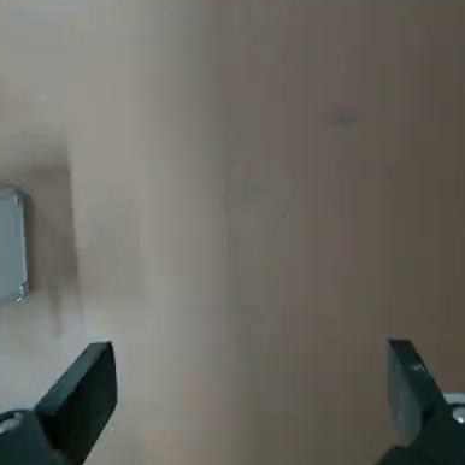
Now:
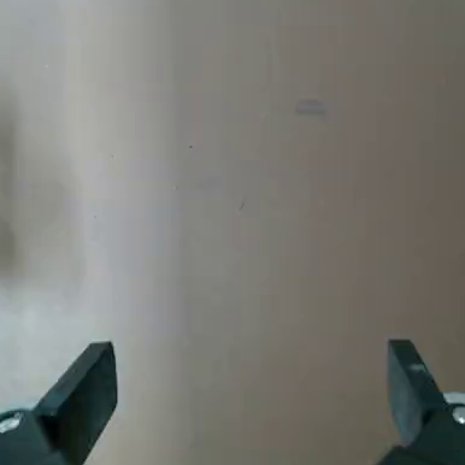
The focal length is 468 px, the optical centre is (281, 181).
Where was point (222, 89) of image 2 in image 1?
[256, 108]
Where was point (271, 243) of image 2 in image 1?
[311, 247]
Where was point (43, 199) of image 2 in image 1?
[103, 220]
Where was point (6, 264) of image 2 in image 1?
[74, 280]
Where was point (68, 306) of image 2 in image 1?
[130, 316]
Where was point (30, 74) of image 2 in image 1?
[84, 108]
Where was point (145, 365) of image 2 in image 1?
[203, 366]
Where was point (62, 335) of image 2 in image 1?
[126, 342]
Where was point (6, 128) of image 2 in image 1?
[66, 158]
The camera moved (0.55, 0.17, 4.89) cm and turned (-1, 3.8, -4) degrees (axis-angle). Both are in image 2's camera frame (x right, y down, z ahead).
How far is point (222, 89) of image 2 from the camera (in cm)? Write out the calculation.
Same point in image 1: (256, 108)
Lens distortion: small
Corrected for the turn = (256, 108) rotated by (1, -3.8, 4) degrees = (230, 97)
Parallax in x = 230 - 222 = 8 px, too small to triangulate
Estimated depth: about 59.8 cm
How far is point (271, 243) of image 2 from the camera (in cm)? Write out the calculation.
Same point in image 1: (311, 247)
Lens distortion: small
Corrected for the turn = (311, 247) rotated by (1, -3.8, 4) degrees = (276, 239)
Parallax in x = 276 - 271 = 5 px, too small to triangulate
Estimated depth: about 60.2 cm
